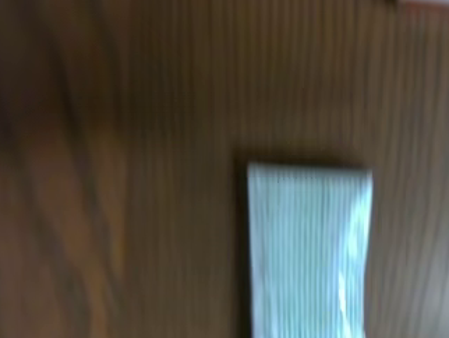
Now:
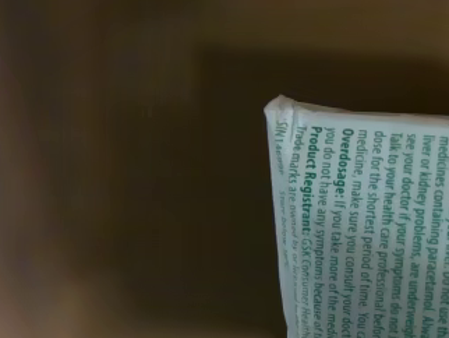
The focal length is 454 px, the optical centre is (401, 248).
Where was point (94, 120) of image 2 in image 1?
[147, 194]
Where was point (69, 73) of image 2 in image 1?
[135, 174]
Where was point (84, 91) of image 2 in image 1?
[143, 181]
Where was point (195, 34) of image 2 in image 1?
[198, 153]
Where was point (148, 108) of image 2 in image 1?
[175, 186]
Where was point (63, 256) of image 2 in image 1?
[128, 264]
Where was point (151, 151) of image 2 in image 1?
[177, 206]
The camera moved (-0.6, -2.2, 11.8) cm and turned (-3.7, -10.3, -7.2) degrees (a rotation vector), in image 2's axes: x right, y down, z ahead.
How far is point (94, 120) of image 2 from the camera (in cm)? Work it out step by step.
Match in image 1: (147, 194)
Lens distortion: too large to triangulate
Depth by eye ~ 9.3 cm
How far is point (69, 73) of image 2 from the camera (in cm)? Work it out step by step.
Match in image 1: (135, 174)
Lens distortion: too large to triangulate
Depth by eye ~ 9.0 cm
